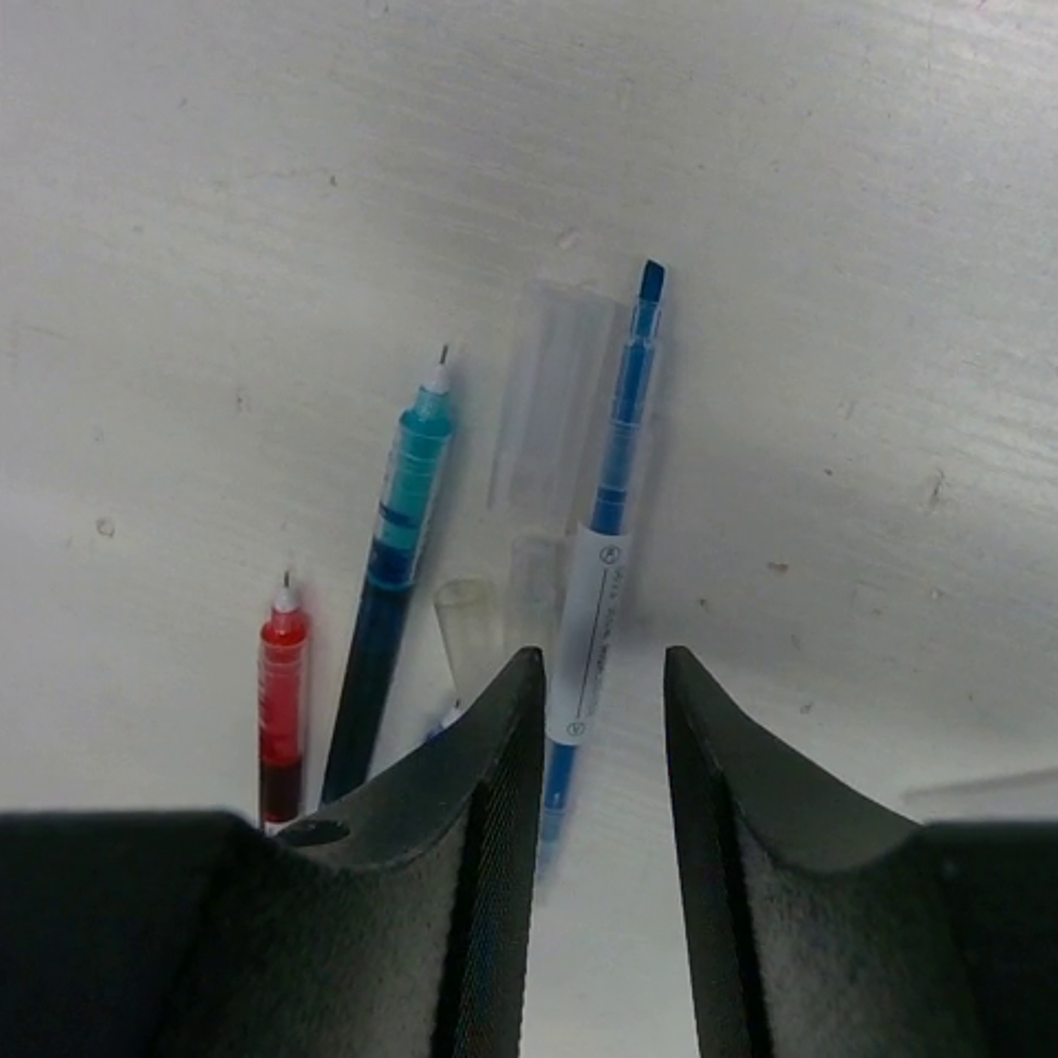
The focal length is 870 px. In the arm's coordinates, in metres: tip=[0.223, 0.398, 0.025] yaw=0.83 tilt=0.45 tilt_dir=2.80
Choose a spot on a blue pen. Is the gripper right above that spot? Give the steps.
Blue pen: pixel (605, 541)
Spot straight below the gripper: (620, 608)
Gap right in the picture ≈ -0.003 m
Gap up in the picture ≈ 0.014 m
Picture right, in the arm's axes = (cos(yaw), sin(yaw)) = (cos(0.83), sin(0.83)) = (0.675, 0.738)
Picture up, in the arm's axes = (-sin(yaw), cos(yaw)) = (-0.738, 0.675)
Move = gap right × picture right + gap up × picture up = -0.003 × (0.675, 0.738) + 0.014 × (-0.738, 0.675) = (-0.012, 0.007) m
Target = tip + move = (0.223, 0.398) + (-0.012, 0.007) = (0.211, 0.405) m
Distance to move = √((-0.012)² + 0.007²) = 0.014 m
Lined up (within 0.02 m)? 0.014 < 0.02, so yes
